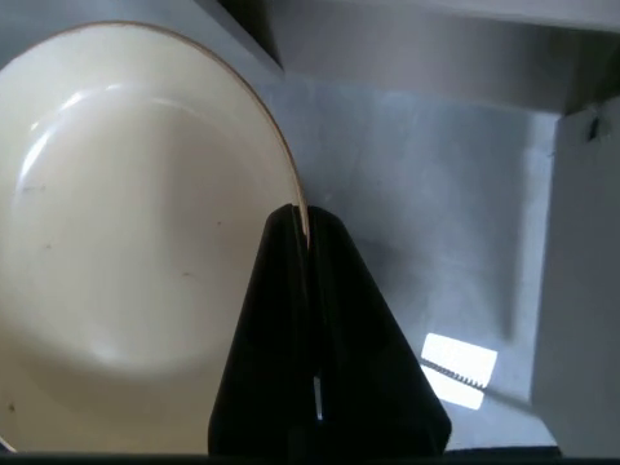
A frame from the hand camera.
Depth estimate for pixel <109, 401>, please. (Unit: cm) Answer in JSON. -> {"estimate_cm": 14.9}
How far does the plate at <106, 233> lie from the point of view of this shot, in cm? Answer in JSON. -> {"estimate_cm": 15.7}
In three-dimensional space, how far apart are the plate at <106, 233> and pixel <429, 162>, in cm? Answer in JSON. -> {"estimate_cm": 61.8}
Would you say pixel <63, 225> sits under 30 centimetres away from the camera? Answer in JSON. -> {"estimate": true}
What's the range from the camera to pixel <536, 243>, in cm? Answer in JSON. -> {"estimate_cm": 68.5}
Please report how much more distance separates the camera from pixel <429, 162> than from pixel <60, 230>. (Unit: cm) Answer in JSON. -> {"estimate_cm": 54.5}
